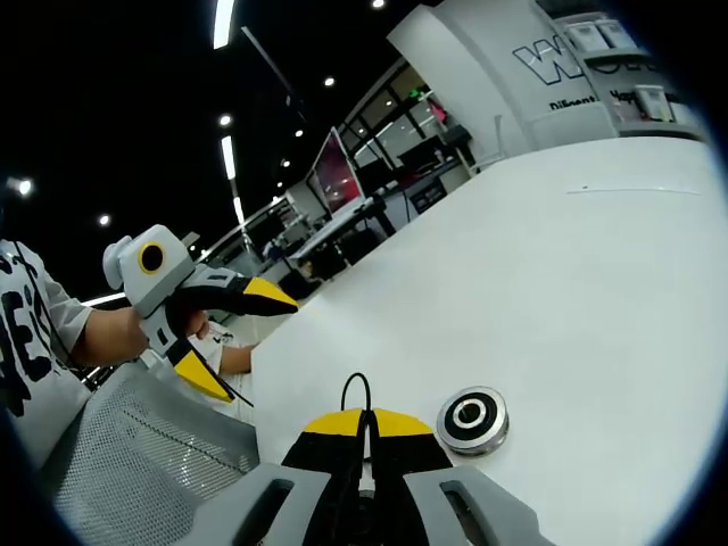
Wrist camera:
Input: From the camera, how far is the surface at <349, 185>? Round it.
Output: 25 in
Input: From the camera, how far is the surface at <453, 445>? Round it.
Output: 4 in
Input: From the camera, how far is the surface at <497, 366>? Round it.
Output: 6 in
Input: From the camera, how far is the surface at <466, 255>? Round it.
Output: 12 in
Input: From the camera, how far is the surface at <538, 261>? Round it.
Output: 8 in
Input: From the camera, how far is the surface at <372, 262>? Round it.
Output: 21 in
